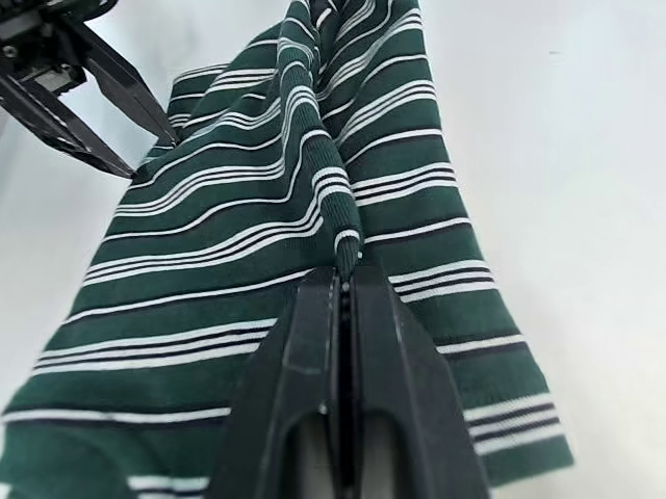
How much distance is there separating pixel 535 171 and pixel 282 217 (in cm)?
9.6

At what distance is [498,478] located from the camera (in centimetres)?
7.4

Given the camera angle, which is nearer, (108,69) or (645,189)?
(645,189)

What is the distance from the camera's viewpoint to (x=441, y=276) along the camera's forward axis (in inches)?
3.67

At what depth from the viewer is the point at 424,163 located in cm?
11.0

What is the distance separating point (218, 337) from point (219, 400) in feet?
0.066

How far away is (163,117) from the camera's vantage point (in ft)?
0.542

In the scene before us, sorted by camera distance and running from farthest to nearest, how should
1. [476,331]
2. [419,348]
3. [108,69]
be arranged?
1. [108,69]
2. [476,331]
3. [419,348]

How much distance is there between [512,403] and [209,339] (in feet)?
0.303

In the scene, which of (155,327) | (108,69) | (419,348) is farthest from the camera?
(108,69)

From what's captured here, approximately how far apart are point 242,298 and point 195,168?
84 mm

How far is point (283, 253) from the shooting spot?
11.6 cm

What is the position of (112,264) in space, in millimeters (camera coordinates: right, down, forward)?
(-98, 1, 139)

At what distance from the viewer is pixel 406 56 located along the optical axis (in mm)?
130

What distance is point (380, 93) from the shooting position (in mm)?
127

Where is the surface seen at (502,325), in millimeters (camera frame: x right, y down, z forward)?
(45, 17, 86)

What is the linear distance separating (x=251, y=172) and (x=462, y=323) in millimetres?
113

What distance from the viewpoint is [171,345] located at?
0.111 m

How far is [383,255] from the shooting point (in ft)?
0.326

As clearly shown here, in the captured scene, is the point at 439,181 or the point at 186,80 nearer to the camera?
the point at 439,181

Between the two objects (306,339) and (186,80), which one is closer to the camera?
(306,339)

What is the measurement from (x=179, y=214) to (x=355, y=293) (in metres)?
0.111

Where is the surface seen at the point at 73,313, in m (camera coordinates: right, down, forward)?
(-0.111, 0.021, 0.133)
